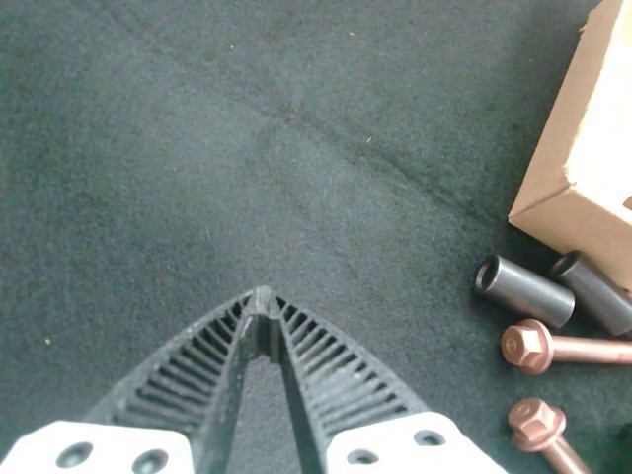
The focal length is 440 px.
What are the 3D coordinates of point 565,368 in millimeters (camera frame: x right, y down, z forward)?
(99, 53, 179)

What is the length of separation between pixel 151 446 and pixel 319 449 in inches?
1.09

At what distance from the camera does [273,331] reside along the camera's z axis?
113mm

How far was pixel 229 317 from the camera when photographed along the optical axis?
11.1cm

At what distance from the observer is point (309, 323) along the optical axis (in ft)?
0.355

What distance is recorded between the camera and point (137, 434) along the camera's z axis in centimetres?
7.3

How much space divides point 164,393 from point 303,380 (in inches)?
1.08

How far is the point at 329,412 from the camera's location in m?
0.085

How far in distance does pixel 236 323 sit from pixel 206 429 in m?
0.032

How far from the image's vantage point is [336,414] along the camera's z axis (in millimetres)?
85

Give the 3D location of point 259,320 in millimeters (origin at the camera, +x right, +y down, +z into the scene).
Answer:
(-15, 22, 115)

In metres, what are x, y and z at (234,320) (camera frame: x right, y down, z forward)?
(-0.021, 0.021, 0.110)

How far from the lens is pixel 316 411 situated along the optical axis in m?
0.085

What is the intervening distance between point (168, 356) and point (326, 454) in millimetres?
40

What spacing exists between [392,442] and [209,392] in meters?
0.036

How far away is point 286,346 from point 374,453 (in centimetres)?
3.5

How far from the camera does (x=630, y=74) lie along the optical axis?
0.212 metres

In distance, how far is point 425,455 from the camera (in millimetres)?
73
